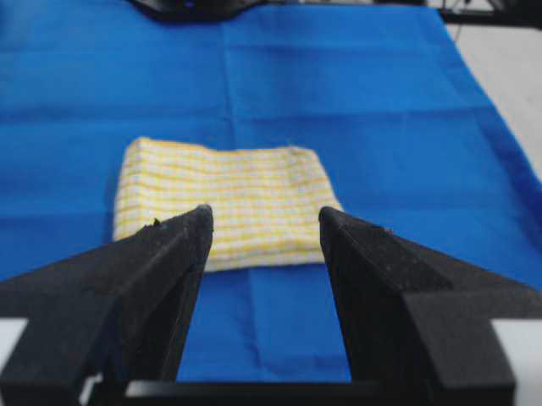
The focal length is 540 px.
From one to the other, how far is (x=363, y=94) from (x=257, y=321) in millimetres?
326

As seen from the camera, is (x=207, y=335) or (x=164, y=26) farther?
(x=164, y=26)

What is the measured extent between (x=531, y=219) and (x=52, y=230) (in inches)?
16.30

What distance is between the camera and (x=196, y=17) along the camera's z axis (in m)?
0.709

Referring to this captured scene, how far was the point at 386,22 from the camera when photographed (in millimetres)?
735

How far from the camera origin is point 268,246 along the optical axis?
0.420 metres

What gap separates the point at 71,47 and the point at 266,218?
0.352 m

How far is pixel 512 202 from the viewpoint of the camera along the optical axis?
499 mm

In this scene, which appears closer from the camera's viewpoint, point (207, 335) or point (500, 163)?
point (207, 335)

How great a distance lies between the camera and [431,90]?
0.624m

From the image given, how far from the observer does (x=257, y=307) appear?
392 mm

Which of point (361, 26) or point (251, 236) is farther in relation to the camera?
point (361, 26)

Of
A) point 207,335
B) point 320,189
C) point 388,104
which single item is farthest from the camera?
point 388,104

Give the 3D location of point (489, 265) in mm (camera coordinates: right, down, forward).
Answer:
(186, 54, 440)

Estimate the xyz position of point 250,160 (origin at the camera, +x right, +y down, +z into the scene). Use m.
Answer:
(-0.010, -0.037, 0.506)

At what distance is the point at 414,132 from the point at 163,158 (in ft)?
0.862

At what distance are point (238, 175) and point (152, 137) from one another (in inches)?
3.95

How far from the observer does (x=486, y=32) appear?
754 millimetres

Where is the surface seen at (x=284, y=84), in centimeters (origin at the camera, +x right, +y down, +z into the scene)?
(2.6, -13.1, 60.9)

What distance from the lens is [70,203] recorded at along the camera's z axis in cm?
45.3

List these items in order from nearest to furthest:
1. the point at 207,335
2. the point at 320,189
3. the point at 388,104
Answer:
the point at 207,335 → the point at 320,189 → the point at 388,104

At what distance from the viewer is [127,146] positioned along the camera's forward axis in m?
0.512

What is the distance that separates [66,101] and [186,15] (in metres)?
0.235
